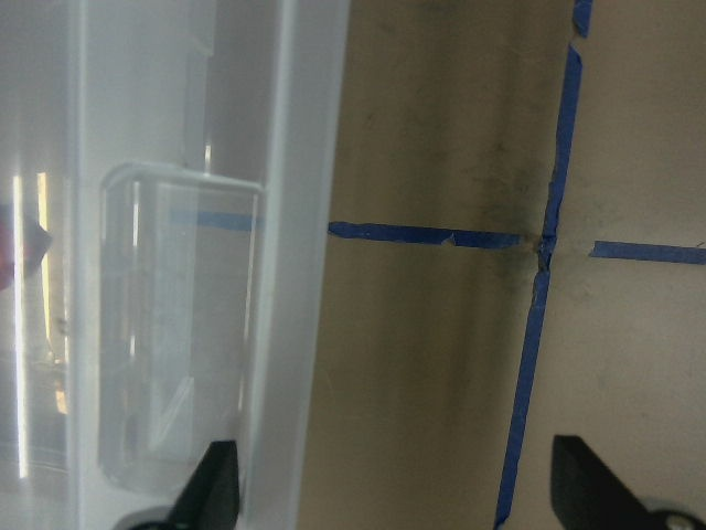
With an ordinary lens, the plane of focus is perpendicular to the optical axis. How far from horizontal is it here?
12 degrees
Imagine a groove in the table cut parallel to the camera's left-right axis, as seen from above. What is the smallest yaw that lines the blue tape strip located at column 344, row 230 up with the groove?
4 degrees
